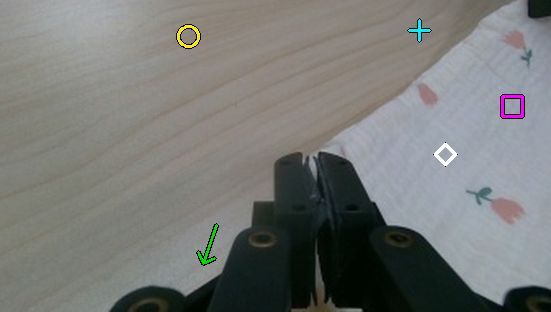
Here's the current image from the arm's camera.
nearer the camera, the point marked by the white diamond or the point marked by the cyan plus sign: The point marked by the white diamond.
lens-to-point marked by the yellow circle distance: 7.0 inches.
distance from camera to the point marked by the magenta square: 8.5 inches.
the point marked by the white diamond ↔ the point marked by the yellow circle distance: 5.6 inches.
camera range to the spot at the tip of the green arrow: 4.7 inches.
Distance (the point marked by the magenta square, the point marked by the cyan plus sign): 3.1 inches.
